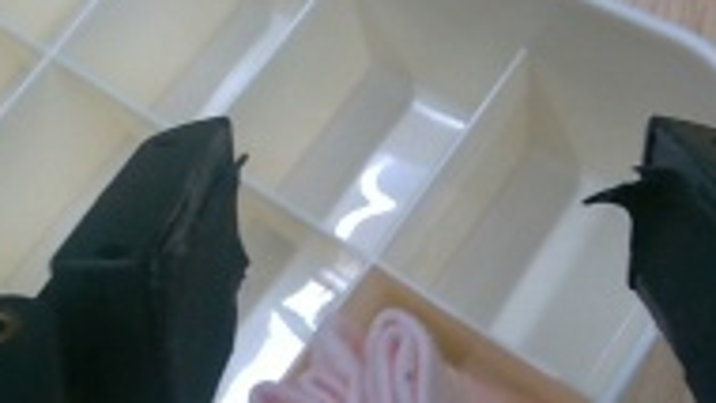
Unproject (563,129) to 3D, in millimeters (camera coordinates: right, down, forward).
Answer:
(55, -19, 217)

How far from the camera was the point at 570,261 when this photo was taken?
0.726 ft

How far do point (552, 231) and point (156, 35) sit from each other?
13.6cm

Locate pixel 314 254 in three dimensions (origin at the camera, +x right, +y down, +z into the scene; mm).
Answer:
(-12, 15, 234)

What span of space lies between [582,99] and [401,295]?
6.6cm

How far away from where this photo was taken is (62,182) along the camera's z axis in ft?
0.84

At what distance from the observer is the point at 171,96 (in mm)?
273

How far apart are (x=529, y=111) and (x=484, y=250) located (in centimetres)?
4.1

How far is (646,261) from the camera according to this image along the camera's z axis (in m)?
0.10

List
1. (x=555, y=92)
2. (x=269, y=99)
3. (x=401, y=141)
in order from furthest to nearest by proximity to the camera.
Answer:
(x=401, y=141) → (x=269, y=99) → (x=555, y=92)

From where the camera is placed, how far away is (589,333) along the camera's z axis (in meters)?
0.21

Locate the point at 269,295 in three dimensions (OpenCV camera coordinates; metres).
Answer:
(-0.025, 0.027, 0.238)

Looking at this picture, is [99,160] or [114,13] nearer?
[114,13]

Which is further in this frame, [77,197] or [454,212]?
[77,197]

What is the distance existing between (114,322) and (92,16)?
7.10 inches

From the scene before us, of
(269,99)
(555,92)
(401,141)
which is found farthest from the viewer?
(401,141)

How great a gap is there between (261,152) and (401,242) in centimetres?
6.1

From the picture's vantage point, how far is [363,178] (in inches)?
9.65

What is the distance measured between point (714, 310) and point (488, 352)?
0.284 ft

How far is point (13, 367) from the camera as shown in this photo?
0.224 feet

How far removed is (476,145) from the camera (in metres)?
0.20

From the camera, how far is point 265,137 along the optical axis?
0.762ft
